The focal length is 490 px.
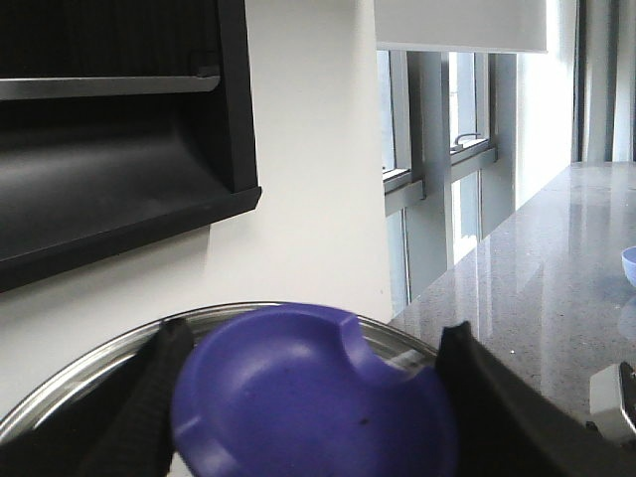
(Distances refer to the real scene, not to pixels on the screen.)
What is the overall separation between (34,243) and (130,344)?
174mm

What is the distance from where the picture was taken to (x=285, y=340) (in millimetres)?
106

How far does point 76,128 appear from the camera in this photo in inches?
15.59

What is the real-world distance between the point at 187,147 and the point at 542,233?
1183mm

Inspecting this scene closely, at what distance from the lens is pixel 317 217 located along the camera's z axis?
0.71 meters

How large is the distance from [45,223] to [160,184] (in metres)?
0.10

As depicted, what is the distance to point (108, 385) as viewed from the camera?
0.267ft

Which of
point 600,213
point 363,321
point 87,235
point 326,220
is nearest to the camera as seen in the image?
point 363,321

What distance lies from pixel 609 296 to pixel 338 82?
665 millimetres

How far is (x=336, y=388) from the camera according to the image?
0.325 feet

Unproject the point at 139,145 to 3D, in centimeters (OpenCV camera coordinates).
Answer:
(-15.9, -6.5, 43.8)

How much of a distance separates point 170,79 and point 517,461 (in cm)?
39.8

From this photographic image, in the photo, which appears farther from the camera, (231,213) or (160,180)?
(231,213)

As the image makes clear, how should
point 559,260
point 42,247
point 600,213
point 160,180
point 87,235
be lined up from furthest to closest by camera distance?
point 600,213 > point 559,260 > point 160,180 > point 87,235 > point 42,247

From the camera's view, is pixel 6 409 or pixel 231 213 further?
pixel 231 213

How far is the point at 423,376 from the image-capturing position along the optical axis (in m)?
0.10

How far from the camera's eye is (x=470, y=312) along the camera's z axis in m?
0.92

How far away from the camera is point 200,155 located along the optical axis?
0.47 m

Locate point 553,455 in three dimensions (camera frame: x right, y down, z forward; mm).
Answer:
(32, 32, 67)

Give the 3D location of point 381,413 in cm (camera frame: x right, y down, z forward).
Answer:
(1.2, 3.8, 9.5)

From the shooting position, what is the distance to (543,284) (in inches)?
40.12

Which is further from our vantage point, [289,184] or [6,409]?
[289,184]

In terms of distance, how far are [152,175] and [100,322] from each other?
0.14m
